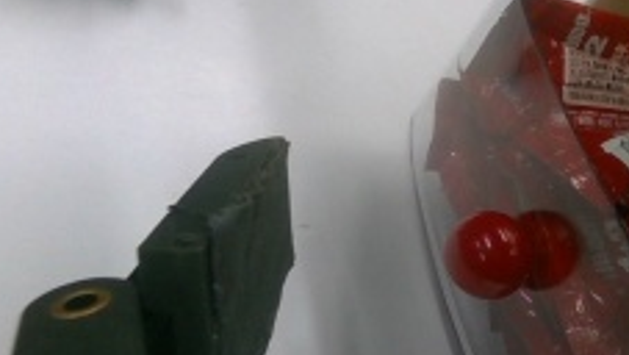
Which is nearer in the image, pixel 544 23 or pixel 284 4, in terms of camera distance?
pixel 544 23

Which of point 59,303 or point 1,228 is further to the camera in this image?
point 1,228

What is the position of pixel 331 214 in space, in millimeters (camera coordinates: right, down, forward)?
(6, 11, 179)

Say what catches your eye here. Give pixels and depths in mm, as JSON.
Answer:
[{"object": "small red knob", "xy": [489, 253], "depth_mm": 101}]

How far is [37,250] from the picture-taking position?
0.487 ft

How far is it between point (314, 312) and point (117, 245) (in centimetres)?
5.1

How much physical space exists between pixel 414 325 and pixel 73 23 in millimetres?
132

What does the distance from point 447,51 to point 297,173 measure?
0.096 metres

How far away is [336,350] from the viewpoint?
15.7 centimetres

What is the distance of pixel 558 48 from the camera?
0.141 meters

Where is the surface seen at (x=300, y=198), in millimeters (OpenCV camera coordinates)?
(-3, 6, 179)

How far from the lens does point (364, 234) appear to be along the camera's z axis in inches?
7.04

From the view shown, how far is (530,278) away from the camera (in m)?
0.118

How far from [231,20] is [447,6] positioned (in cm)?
10.2

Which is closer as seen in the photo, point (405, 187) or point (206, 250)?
point (206, 250)

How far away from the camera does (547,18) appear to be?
13.9 centimetres

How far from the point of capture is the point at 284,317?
15.8 centimetres

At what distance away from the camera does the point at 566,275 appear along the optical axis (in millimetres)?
109
